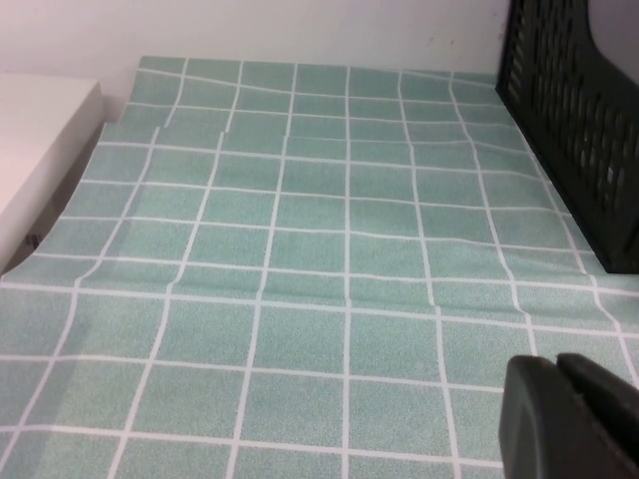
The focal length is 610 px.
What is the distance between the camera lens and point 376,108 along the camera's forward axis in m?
0.537

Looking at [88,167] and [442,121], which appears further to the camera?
[442,121]

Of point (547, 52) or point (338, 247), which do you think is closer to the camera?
point (338, 247)

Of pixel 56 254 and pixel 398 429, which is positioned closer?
pixel 398 429

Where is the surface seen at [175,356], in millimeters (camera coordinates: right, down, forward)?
(-73, 56, 305)

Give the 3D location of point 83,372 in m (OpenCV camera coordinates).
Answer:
(-0.114, 0.062, 0.294)

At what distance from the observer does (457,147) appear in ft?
1.601

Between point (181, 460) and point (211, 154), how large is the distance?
0.852ft

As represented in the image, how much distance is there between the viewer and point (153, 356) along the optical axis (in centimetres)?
30.4

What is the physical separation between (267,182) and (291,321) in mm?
143

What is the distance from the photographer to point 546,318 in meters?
0.339

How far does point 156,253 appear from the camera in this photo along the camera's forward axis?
370 mm

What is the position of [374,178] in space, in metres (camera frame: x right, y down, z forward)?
(0.040, -0.049, 0.448)

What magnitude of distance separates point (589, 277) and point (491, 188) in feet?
0.338

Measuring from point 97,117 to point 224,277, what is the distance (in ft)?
0.862

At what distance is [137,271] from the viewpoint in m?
0.357

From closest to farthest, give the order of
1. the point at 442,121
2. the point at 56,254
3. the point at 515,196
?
the point at 56,254 < the point at 515,196 < the point at 442,121

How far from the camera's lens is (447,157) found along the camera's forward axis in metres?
0.477

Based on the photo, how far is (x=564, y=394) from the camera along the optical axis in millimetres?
96

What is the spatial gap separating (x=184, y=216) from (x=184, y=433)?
169mm

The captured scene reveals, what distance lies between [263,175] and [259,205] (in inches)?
1.49

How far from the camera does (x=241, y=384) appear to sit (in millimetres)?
295

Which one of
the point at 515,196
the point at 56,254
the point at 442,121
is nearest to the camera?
the point at 56,254
